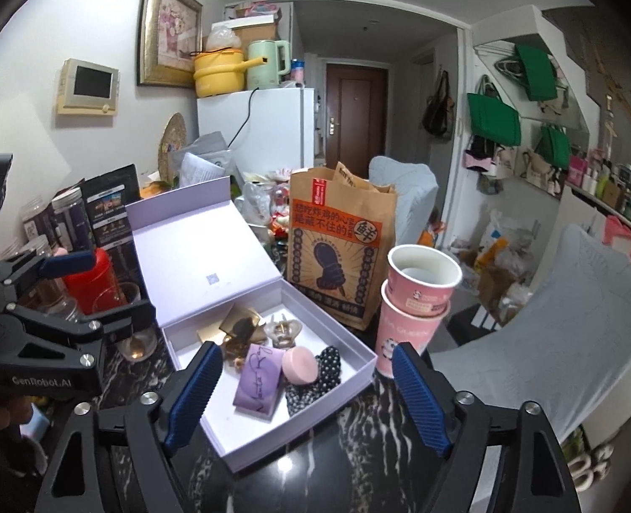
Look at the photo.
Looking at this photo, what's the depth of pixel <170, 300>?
35.4 cm
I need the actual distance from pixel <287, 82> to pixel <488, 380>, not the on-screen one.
133.7 cm
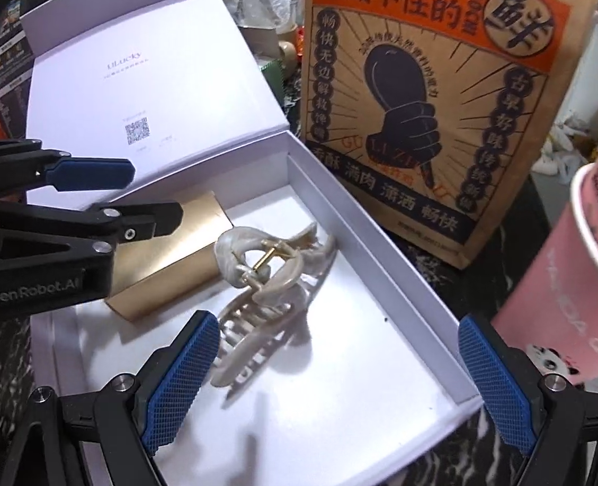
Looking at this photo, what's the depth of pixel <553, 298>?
9.4 cm
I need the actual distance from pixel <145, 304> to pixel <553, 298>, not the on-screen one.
22.8 cm
